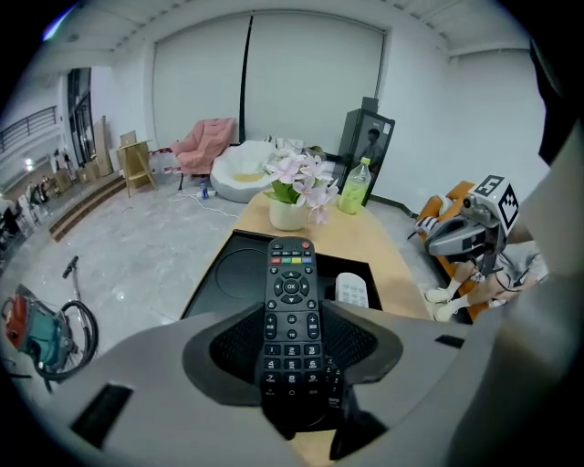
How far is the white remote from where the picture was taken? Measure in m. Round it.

0.2

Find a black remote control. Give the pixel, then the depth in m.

(289, 306), 0.1 meters

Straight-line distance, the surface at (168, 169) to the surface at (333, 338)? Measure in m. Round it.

2.6

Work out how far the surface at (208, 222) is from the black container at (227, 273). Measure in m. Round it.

1.1

